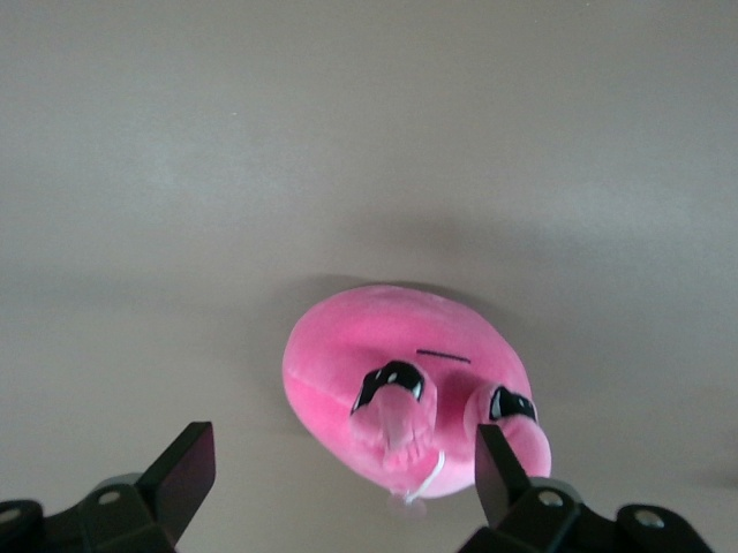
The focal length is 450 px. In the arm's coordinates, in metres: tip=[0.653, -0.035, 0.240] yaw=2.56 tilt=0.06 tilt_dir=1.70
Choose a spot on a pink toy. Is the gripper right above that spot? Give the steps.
Pink toy: at (396, 371)
Going straight down, the gripper lands at: (348, 353)
Gap right in the picture ≈ 0.026 m
Gap up in the picture ≈ 0.002 m
Picture right, in the arm's axes = (cos(yaw), sin(yaw)) = (cos(2.56), sin(2.56)) = (-0.836, 0.549)
Picture up, in the arm's axes = (-sin(yaw), cos(yaw)) = (-0.549, -0.836)
Move = gap right × picture right + gap up × picture up = 0.026 × (-0.836, 0.549) + 0.002 × (-0.549, -0.836) = (-0.023, 0.013) m
New position = tip + move = (0.653, -0.035) + (-0.023, 0.013) = (0.630, -0.022) m
Distance to move = √((-0.023)² + 0.013²) = 0.026 m
Lined up (within 0.02 m)? 0.026 ≥ 0.02, so no
